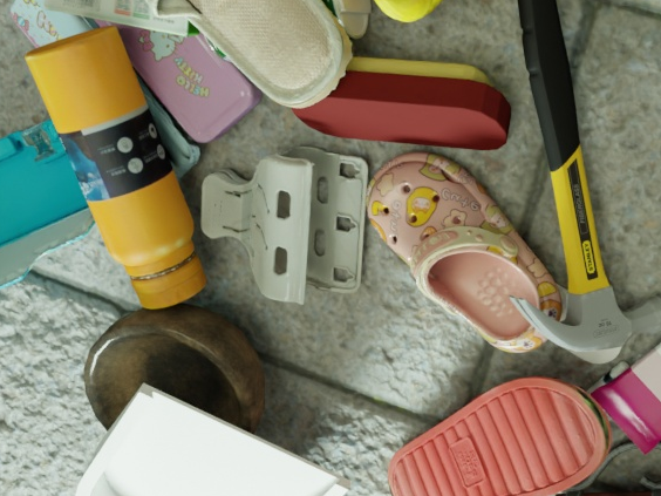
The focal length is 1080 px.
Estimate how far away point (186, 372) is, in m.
0.94
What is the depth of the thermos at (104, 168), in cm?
90.9
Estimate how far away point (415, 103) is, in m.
0.82
